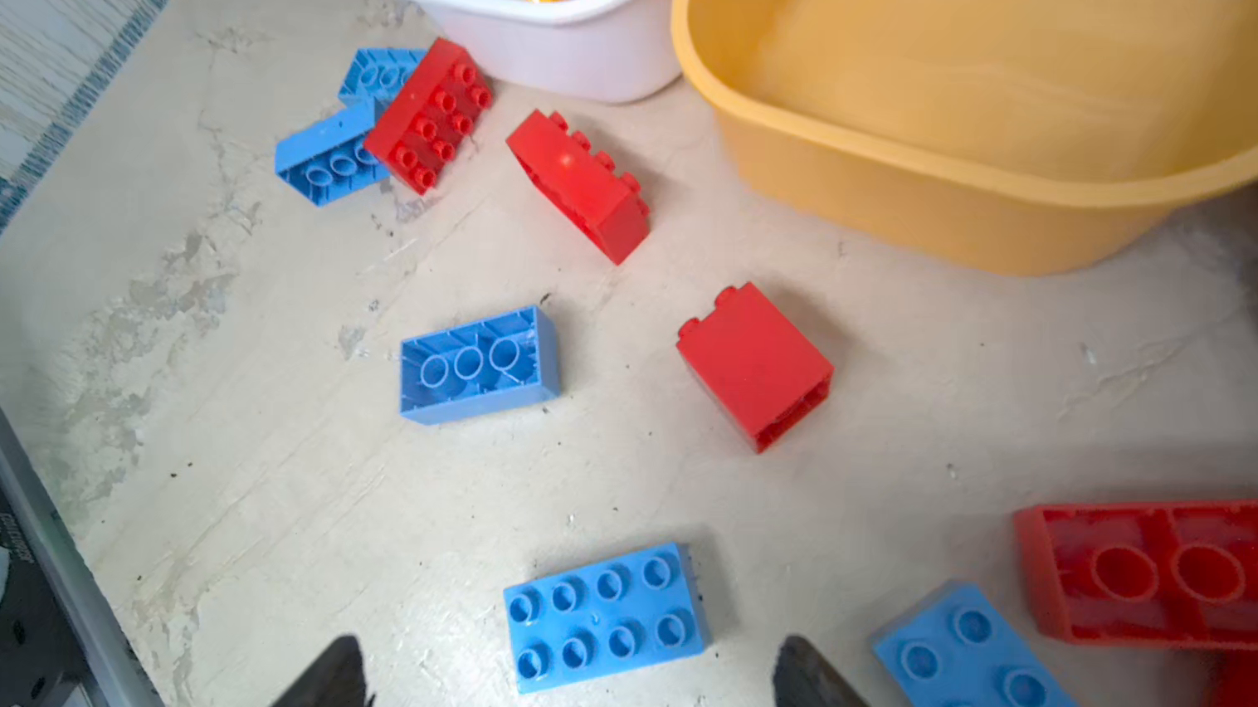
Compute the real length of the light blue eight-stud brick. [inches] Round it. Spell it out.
Three inches
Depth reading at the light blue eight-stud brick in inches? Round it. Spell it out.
Seven inches
